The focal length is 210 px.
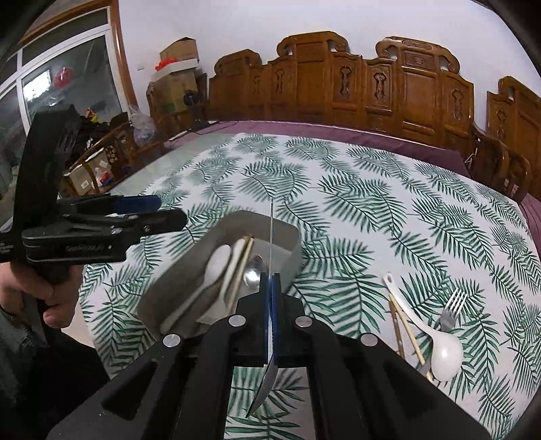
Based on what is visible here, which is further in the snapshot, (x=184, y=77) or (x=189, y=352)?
(x=184, y=77)

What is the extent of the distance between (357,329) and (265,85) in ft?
5.37

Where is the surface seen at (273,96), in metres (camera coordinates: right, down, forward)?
(0.030, -0.968, 1.318)

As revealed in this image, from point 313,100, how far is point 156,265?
1327mm

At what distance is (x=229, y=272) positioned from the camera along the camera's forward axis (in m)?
0.28

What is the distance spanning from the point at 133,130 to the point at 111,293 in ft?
5.91

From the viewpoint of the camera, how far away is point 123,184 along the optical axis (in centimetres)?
67.3

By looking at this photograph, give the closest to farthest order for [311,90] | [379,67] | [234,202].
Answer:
[234,202]
[379,67]
[311,90]

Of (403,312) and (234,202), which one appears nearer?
(403,312)

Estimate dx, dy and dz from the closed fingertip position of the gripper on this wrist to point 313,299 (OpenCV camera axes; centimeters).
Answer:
(5.3, 5.1, 11.3)

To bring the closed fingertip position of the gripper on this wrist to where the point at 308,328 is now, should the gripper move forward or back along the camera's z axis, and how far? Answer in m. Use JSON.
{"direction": "back", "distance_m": 0.054}

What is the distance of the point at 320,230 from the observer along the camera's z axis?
33.0 centimetres

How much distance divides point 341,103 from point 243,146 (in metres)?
0.81

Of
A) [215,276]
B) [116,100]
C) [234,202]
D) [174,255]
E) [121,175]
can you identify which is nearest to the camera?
[215,276]

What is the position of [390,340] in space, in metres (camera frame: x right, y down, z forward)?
(0.136, 0.126, 0.181)

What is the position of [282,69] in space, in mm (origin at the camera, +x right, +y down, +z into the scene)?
(97, -1133, 1170)

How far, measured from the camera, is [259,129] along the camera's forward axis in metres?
1.24

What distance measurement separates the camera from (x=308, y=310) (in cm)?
23.1

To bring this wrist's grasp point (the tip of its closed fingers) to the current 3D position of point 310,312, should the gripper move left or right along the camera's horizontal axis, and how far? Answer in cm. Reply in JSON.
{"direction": "right", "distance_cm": 4.8}

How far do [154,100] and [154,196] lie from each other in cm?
201.4

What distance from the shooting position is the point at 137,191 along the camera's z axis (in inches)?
22.73

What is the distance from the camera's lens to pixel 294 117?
1298mm

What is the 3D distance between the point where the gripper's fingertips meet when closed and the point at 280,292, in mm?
28

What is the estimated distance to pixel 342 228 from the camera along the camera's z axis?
1.070 feet

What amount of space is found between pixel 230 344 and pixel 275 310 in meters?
0.03

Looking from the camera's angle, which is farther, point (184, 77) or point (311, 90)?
point (184, 77)

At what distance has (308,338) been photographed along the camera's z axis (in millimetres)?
72
